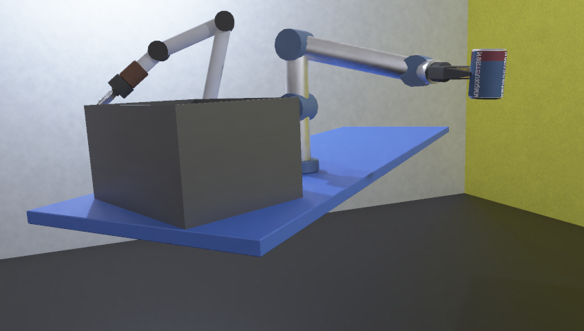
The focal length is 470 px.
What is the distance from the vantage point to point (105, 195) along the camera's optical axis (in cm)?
107.1

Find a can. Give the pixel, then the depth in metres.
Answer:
(487, 74), 1.033 metres

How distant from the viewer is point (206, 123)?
0.847 metres

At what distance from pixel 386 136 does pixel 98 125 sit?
4.650 ft

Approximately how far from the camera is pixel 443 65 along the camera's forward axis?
1189mm

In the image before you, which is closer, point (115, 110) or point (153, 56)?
point (115, 110)

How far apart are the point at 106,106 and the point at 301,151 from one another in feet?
1.767

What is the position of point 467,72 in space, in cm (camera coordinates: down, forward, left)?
(-21.0, 106.0, -39.5)

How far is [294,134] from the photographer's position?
1.007m

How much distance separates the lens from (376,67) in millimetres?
1276

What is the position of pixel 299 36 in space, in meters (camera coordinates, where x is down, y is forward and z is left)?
(-0.341, 1.244, -0.019)

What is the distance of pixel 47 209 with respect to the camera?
40.40 inches

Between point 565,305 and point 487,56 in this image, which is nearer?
point 487,56

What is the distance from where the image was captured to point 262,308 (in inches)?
101.24

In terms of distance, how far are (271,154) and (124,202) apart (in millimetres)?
331

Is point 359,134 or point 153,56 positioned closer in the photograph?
point 153,56

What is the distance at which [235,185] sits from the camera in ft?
2.977

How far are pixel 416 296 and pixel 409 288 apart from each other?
0.111m
